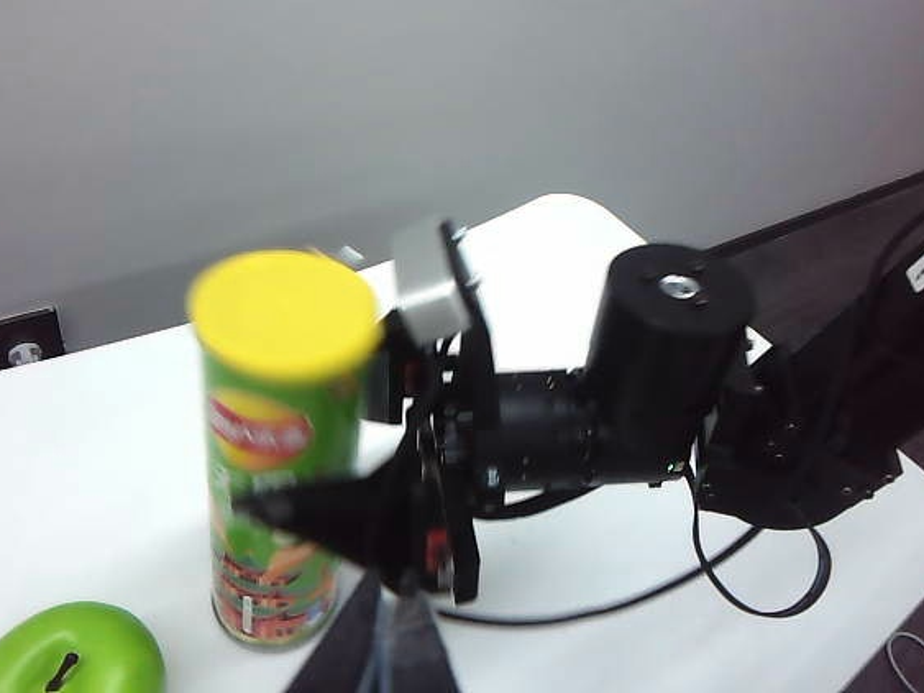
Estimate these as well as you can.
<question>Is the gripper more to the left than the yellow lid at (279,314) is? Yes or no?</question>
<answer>no</answer>
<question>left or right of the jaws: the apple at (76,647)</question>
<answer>left</answer>
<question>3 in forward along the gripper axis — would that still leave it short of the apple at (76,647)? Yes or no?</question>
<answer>yes</answer>
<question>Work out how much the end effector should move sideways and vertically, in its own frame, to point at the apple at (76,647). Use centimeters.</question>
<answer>15.5 cm left and 20.3 cm down</answer>
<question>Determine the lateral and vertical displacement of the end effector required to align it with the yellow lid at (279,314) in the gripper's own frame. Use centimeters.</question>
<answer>6.2 cm left and 6.4 cm down</answer>
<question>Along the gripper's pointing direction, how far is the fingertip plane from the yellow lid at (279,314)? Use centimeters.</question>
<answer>around 18.3 cm</answer>
